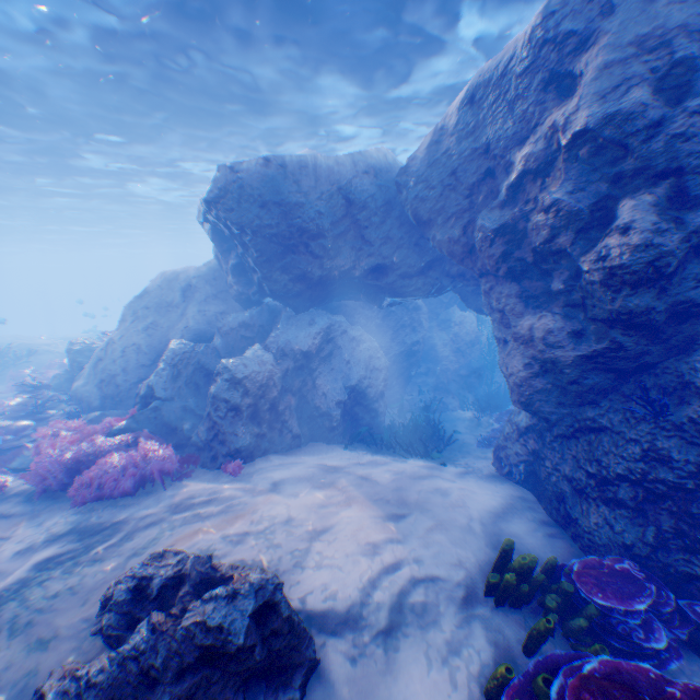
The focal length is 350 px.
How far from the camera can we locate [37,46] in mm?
10062

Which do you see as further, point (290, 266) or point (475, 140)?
point (290, 266)

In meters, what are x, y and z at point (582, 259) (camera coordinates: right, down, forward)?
(3.36, -1.31, 5.07)

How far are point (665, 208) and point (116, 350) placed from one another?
43.1ft

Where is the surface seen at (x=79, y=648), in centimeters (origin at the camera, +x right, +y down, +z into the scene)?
(-272, 299, 352)

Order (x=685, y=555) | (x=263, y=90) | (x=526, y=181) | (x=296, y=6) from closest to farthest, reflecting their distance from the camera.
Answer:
(x=685, y=555) → (x=526, y=181) → (x=296, y=6) → (x=263, y=90)

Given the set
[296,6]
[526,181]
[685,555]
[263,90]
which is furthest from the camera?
[263,90]

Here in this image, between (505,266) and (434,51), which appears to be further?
(434,51)

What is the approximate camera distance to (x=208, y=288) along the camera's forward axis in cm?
1150

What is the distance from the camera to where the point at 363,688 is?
10.8 feet

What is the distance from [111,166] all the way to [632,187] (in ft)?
80.5

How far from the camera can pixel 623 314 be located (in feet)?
15.6

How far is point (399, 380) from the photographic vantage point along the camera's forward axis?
14148mm

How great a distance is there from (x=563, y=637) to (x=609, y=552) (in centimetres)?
163

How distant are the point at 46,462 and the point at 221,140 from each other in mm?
16371

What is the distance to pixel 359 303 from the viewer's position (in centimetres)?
1204

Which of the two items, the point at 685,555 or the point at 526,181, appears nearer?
the point at 685,555

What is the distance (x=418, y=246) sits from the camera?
9.34 metres

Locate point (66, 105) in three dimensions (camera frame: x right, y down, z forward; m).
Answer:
(-10.76, -9.27, 13.27)

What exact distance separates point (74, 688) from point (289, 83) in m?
15.8

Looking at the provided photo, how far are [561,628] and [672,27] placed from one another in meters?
7.38

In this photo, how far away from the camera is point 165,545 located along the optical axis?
485 cm

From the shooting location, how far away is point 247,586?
311cm
